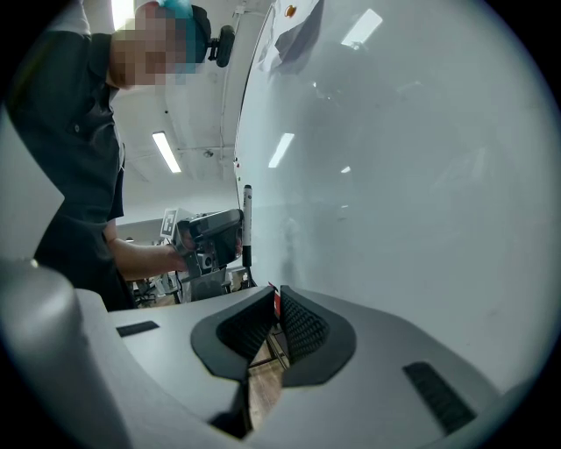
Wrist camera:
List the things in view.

A person in dark clothing and a cap holding a dark device, a glossy whiteboard-like surface, a marker, ceiling lights and a gripper with black fingers.

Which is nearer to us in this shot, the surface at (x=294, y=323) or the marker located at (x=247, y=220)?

The surface at (x=294, y=323)

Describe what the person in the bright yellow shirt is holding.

The shirt is dark, not yellow; they hold a dark device.

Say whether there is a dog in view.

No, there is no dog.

